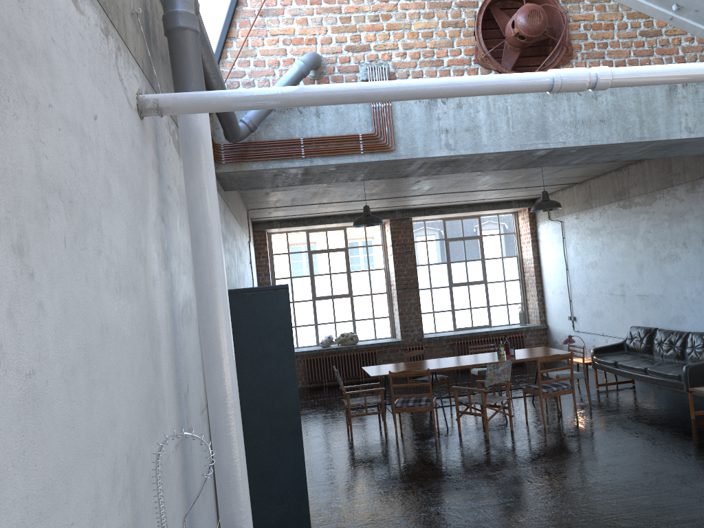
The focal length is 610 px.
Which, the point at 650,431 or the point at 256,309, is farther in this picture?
the point at 650,431

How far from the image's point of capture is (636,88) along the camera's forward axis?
6344mm

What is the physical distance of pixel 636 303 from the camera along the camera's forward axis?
10937mm

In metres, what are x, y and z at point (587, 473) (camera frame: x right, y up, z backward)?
(2.50, -2.22, -6.48)

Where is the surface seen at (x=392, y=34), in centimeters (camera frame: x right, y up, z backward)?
(41, 232, -618)

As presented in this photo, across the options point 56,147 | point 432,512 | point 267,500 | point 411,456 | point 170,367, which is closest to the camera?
point 56,147

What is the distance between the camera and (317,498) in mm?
6522

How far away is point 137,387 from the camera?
7.15 feet

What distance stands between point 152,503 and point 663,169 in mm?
9855

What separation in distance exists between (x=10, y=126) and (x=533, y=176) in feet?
35.3

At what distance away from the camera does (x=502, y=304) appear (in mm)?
15515

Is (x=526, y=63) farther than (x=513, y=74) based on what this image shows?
Yes

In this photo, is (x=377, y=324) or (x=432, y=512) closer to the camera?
(x=432, y=512)

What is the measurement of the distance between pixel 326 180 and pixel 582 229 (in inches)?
303

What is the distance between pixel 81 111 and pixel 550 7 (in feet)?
19.3

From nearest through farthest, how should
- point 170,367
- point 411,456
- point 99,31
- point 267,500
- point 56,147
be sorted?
point 56,147
point 99,31
point 170,367
point 267,500
point 411,456

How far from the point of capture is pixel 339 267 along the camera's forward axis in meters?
15.1

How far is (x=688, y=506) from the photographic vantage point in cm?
538

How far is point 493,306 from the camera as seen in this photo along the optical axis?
1547cm

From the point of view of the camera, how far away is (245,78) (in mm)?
5993

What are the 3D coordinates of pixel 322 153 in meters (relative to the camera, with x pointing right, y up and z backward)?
(-0.28, 1.08, -5.94)

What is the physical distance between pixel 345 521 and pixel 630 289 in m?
7.63

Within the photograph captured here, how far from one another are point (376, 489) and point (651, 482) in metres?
2.77
